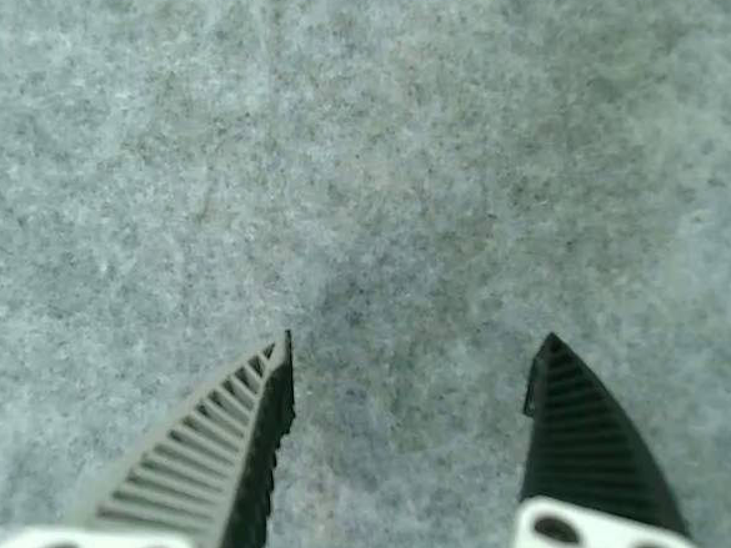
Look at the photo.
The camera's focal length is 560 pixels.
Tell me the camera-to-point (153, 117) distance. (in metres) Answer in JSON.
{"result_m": 0.124}
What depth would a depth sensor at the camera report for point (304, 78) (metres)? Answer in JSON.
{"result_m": 0.123}
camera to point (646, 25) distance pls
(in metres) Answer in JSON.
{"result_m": 0.121}
